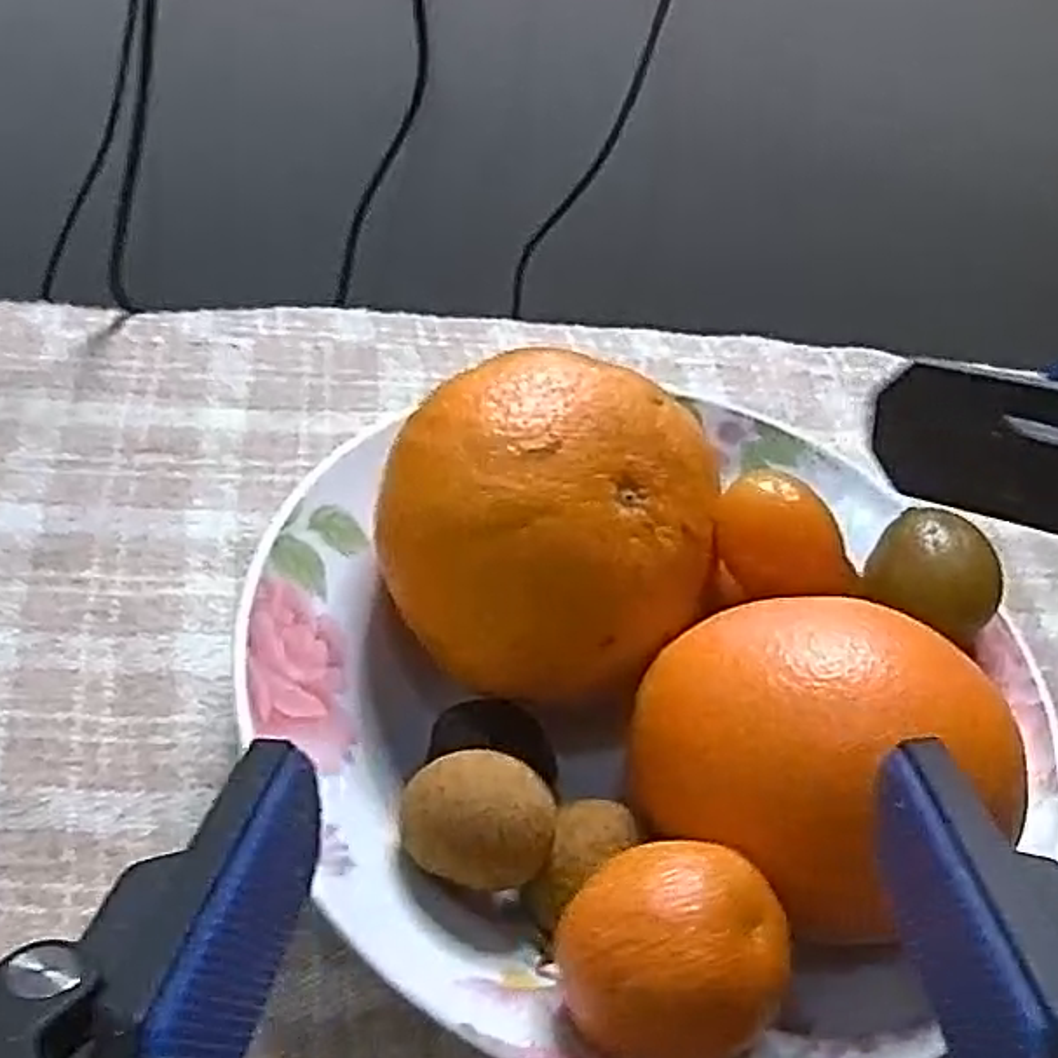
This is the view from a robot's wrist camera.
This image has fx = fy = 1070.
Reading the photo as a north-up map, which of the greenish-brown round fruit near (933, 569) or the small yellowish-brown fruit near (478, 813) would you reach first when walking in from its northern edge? the greenish-brown round fruit
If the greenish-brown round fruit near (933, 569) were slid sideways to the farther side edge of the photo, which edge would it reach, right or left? left
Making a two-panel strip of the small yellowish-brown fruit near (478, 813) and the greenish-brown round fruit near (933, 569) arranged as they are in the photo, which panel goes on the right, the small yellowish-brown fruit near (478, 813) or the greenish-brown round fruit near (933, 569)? the greenish-brown round fruit
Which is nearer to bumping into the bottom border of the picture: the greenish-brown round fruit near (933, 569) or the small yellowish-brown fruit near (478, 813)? the small yellowish-brown fruit
